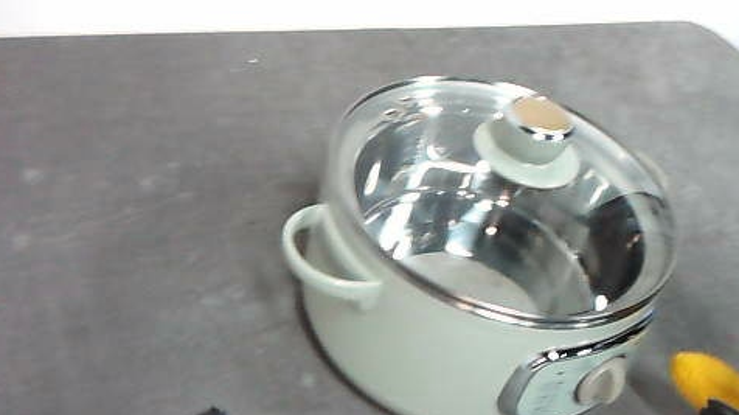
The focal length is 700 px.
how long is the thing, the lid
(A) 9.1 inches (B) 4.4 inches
A

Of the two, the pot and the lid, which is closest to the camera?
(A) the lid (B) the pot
B

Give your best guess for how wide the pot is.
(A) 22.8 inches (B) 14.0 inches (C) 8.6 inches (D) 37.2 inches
C

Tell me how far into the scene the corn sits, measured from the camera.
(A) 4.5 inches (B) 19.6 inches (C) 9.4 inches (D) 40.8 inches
B

